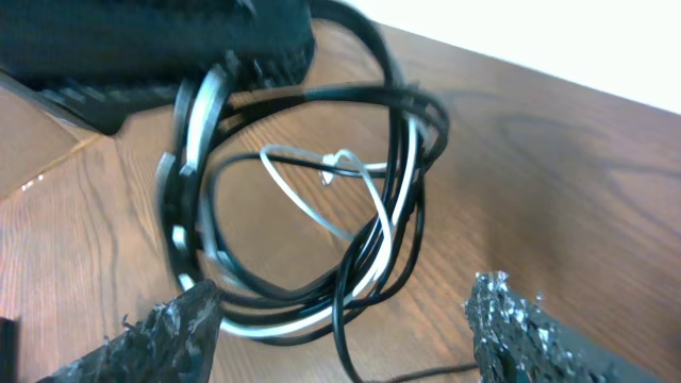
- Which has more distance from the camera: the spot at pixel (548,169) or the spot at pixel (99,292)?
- The spot at pixel (99,292)
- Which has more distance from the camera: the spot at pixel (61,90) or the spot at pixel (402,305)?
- The spot at pixel (402,305)
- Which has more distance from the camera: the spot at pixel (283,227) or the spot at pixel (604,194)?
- The spot at pixel (283,227)
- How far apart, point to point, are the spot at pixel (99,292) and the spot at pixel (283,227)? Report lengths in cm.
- 26.6 cm
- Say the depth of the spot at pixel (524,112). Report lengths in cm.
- 40.8 cm
